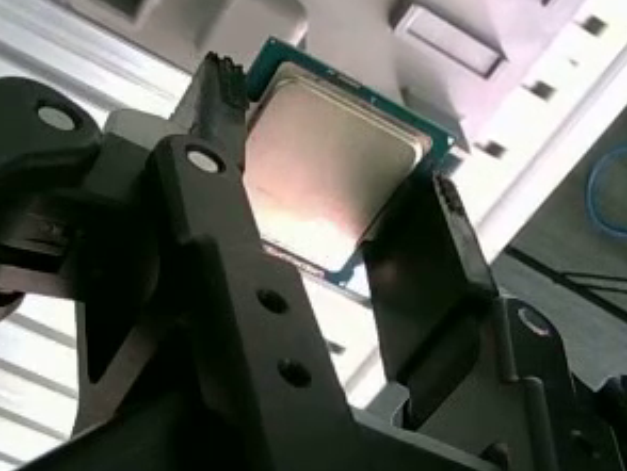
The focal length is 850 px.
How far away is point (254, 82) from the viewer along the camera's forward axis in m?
0.141

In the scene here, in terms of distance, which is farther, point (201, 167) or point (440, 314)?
point (440, 314)

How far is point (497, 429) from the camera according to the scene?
0.101 metres

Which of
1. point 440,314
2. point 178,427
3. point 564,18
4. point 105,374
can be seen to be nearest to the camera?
point 178,427

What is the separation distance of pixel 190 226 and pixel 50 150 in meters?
0.020

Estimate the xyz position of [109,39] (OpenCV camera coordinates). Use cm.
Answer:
(-10.3, -9.9, 41.8)

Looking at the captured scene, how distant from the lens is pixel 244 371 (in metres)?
0.077

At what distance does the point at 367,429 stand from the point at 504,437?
0.021 meters

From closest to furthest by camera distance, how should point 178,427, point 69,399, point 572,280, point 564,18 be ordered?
point 178,427, point 564,18, point 69,399, point 572,280

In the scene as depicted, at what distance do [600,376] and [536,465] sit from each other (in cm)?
173.0

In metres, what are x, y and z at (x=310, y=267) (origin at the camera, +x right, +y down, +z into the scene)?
(-0.001, 0.006, 0.159)

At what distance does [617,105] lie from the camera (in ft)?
1.464

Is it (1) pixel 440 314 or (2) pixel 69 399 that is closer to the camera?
(1) pixel 440 314

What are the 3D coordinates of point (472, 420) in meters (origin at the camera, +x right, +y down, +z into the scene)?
(0.020, 0.023, 0.108)

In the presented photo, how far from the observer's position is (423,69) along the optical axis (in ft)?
1.397

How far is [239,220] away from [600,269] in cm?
155.1

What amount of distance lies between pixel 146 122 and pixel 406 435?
0.061 meters

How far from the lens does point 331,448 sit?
0.074 m

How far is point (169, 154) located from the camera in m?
0.106

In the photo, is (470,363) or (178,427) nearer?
(178,427)

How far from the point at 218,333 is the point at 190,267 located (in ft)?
0.034

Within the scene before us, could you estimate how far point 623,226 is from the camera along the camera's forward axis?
1508mm

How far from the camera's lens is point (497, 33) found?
0.415 metres
